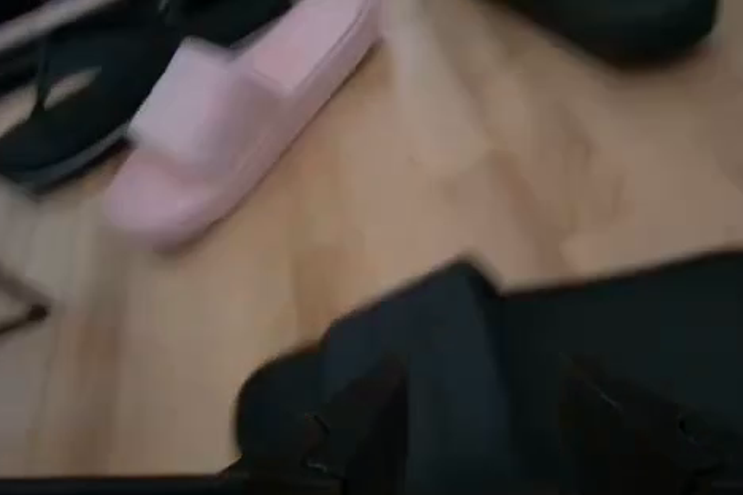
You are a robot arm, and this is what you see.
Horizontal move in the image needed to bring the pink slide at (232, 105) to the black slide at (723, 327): right.
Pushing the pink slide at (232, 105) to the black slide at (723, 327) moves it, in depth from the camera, closer
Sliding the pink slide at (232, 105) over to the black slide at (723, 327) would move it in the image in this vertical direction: down.
